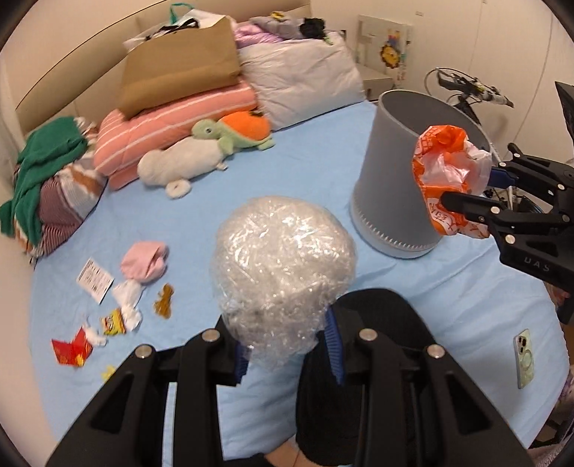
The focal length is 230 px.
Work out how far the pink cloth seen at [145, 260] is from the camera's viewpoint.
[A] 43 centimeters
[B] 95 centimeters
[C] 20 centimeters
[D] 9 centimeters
A
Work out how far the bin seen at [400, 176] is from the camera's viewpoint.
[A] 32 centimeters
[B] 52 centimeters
A
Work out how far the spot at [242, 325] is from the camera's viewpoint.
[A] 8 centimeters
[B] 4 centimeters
A
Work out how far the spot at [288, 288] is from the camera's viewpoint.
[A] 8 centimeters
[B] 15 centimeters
A
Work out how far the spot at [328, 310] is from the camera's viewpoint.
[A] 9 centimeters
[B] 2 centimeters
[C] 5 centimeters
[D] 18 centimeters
A
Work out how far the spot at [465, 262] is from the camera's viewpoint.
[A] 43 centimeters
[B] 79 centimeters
A
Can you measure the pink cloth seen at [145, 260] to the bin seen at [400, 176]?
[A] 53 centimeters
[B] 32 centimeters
A
